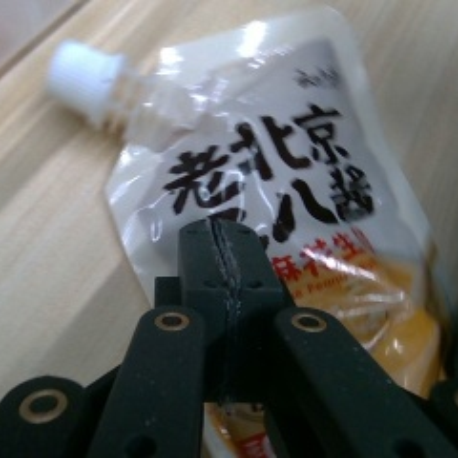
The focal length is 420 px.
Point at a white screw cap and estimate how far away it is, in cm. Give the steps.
Position in the image: (83, 71)
Opposite edges: (71, 108), (92, 51)
Size in pixels = √((92 - 71)² + (108 - 51)²) = 61 px
Actual size ≈ 1.7 cm
Depth = focal length × actual size / size in pixels = 420 × 1.7 / 61 = 11.7 cm
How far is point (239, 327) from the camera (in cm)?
7.4
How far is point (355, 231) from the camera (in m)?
0.10
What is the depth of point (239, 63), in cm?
12.4
